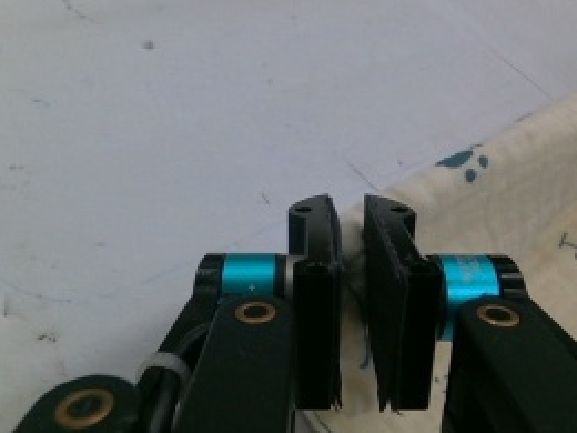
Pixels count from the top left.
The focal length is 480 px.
(1) Has the spot at (356, 65) got more than 20 centimetres of space between it and the camera?
Solution: Yes.
(2) How far are the spot at (567, 363) and the spot at (484, 121) from each other, in cm? A rough figure will do.
Solution: 20
(3) Identify the one closer to the camera: the spot at (387, 58) or the spot at (245, 149).
Solution: spot at (245, 149)
(4) distance the spot at (245, 149) and the spot at (356, 65)
Give it in cm. A rough figure will do.
Solution: 9
(5) I want to know how far the spot at (298, 267) is from the camera. Give it in cm. A rough figure will do.
Solution: 8
(6) how far away is the spot at (360, 81) from the camera in this shot
Give it in cm. A rough figure will do.
Solution: 24
